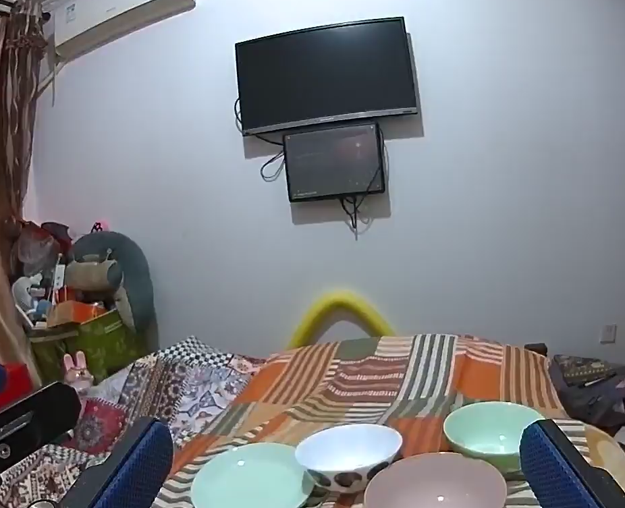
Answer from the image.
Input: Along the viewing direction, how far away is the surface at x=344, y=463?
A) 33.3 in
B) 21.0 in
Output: B
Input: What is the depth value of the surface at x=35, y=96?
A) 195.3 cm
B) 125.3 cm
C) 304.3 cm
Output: A
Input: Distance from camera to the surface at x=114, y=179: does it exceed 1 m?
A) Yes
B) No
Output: A
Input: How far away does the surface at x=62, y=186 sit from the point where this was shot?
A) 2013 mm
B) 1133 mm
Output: A
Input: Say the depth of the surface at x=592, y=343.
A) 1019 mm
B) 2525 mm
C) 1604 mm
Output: C
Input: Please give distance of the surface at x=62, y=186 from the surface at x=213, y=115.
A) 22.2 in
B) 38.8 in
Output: B
